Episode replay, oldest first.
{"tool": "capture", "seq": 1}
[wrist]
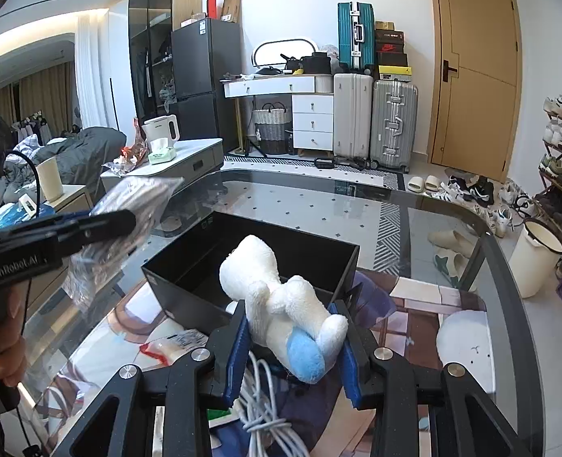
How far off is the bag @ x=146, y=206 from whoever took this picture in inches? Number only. 6.4
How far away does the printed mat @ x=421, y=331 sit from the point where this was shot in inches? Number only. 8.5
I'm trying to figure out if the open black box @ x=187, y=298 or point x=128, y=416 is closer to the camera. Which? point x=128, y=416
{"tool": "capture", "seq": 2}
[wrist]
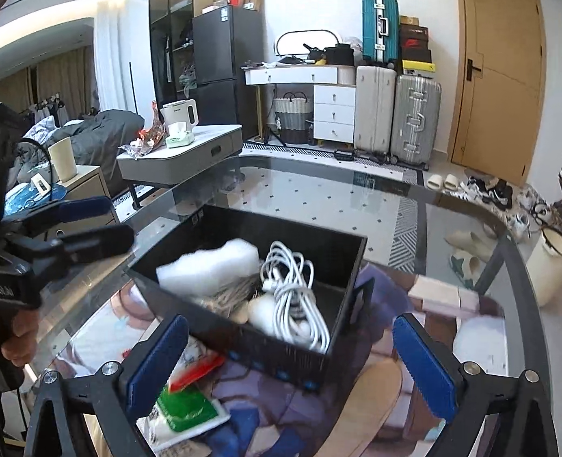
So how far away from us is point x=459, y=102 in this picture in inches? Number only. 62.3
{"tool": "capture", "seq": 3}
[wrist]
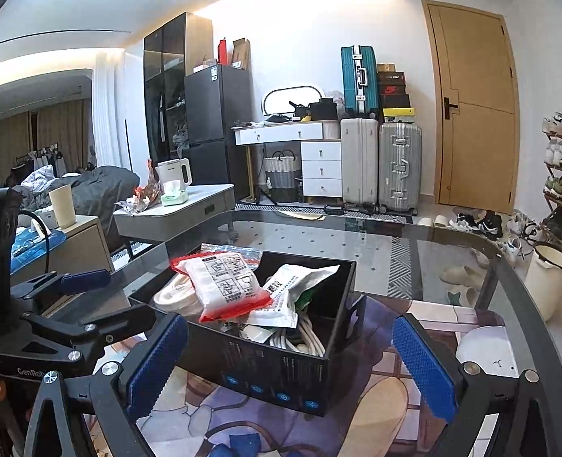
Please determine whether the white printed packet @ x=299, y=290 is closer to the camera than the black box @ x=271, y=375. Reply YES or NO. NO
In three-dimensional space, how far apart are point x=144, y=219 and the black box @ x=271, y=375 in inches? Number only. 47.1
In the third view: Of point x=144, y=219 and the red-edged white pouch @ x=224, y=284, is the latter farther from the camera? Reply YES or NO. NO
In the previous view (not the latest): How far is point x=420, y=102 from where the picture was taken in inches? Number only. 55.9
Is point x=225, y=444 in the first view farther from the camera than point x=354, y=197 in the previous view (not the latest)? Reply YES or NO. NO
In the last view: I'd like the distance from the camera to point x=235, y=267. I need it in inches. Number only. 7.6
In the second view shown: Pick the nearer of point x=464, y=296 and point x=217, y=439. point x=217, y=439
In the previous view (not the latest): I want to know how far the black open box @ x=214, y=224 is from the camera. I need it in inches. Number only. 10.7
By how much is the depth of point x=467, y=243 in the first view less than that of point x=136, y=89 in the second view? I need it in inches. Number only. 84.9
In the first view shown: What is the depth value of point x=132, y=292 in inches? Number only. 11.1
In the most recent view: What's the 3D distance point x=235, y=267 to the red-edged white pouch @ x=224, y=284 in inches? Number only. 0.8
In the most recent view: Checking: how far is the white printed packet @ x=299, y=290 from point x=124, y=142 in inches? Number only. 145.5
